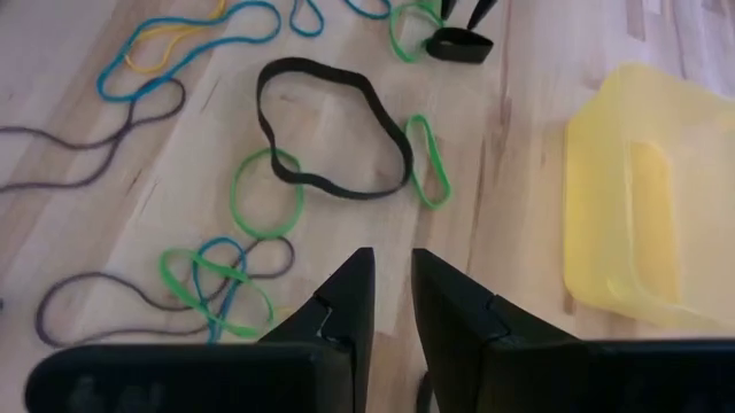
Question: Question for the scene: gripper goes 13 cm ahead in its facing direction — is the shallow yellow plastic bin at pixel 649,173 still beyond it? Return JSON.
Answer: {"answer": true}

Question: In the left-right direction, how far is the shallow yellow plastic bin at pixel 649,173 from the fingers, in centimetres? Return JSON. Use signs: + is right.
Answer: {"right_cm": 24.7}

